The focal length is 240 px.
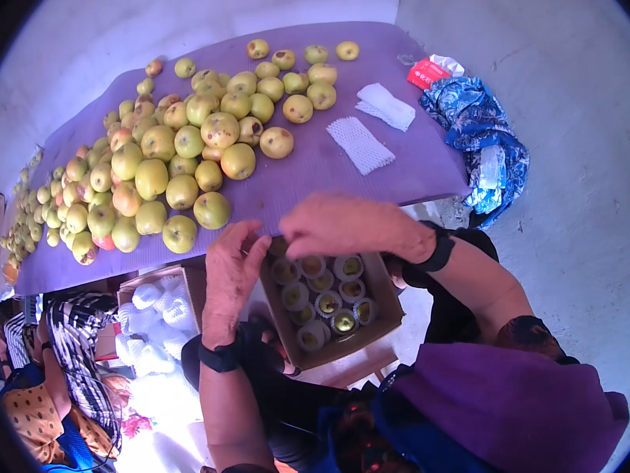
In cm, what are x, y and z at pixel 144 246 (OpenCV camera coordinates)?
(-33.7, 2.0, 38.8)

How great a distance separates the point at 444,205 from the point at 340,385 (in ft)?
2.392

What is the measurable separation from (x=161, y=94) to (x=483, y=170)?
0.891m

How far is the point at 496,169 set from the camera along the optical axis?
36.4 centimetres

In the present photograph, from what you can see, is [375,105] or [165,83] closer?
[375,105]

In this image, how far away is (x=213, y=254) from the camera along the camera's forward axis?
0.275 m

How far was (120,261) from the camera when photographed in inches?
15.14

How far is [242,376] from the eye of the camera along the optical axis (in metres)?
0.278

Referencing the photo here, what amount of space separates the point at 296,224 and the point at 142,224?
0.967ft

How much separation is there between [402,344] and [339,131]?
673mm

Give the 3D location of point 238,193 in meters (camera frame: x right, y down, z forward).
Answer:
(-0.139, -0.078, 0.418)

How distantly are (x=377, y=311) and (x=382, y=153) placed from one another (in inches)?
18.41

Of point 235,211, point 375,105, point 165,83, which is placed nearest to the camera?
point 235,211

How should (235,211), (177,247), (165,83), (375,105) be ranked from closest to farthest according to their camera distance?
(177,247) → (235,211) → (375,105) → (165,83)

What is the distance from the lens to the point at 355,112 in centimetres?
46.8

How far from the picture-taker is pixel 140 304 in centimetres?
49.1

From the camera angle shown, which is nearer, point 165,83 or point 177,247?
point 177,247

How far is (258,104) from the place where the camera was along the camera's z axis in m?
0.421

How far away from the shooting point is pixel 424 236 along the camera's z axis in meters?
0.225

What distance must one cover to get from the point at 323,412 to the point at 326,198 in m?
0.338

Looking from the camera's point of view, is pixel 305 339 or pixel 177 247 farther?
pixel 305 339

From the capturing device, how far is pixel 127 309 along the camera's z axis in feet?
1.646

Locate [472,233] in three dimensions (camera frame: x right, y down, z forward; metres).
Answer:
(0.265, -0.005, 0.345)
